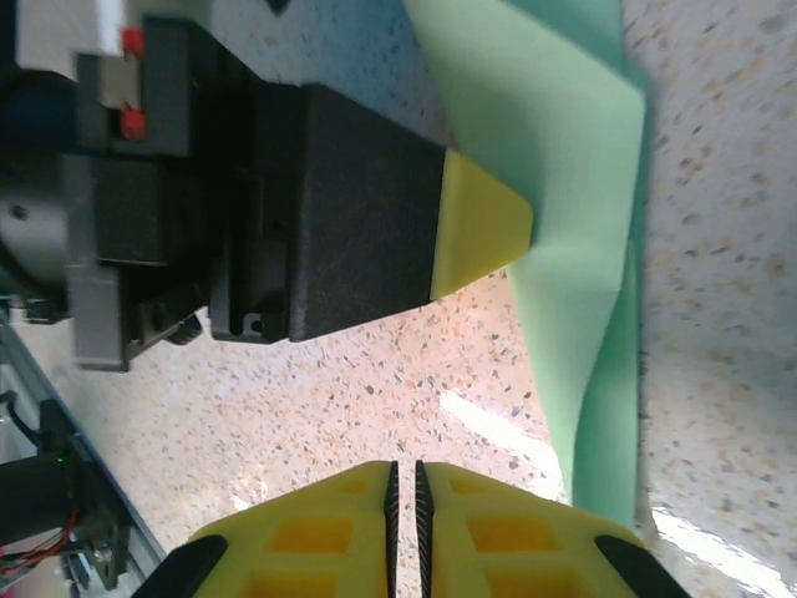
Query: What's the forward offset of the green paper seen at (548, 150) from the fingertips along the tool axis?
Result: approx. 74 mm
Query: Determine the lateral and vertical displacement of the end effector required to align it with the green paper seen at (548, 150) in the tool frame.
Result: right by 40 mm, up by 51 mm
